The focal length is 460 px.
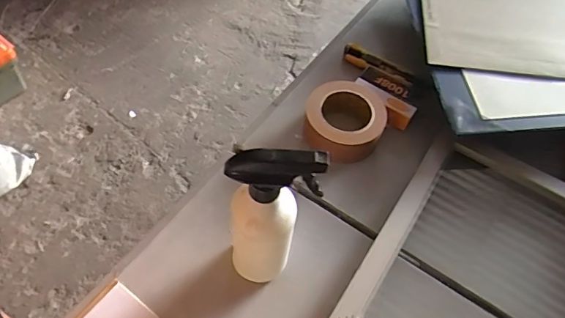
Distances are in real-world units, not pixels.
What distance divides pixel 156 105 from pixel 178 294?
3.773 ft

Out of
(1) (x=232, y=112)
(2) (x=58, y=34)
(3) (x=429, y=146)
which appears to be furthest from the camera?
(2) (x=58, y=34)

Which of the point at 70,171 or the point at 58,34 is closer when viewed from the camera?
the point at 70,171

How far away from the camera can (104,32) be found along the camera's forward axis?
181.0 centimetres

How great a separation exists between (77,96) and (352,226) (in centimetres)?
134.0

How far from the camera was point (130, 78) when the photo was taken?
66.53 inches

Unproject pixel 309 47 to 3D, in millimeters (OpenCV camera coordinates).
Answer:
(110, -443, 1818)

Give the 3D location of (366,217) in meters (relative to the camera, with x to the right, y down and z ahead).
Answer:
(0.114, 0.080, 0.620)

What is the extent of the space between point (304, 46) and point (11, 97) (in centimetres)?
106.5

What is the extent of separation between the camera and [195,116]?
5.252 feet

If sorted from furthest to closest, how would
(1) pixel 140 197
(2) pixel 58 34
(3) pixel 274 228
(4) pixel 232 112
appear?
(2) pixel 58 34 → (4) pixel 232 112 → (1) pixel 140 197 → (3) pixel 274 228

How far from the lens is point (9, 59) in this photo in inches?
58.30

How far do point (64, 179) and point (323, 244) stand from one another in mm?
1113

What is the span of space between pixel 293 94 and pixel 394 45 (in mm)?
207

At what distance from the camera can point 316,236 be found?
598 millimetres

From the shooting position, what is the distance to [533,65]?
67.7 cm

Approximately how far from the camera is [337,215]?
24.54 inches

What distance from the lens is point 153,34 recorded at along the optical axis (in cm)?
181.9

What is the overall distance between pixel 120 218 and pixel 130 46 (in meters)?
0.759

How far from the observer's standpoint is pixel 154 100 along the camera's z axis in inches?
63.69

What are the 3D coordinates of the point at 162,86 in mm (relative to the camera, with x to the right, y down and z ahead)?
(-439, -263, 1659)

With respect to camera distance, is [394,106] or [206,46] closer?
[394,106]

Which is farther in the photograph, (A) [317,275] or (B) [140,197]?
(B) [140,197]
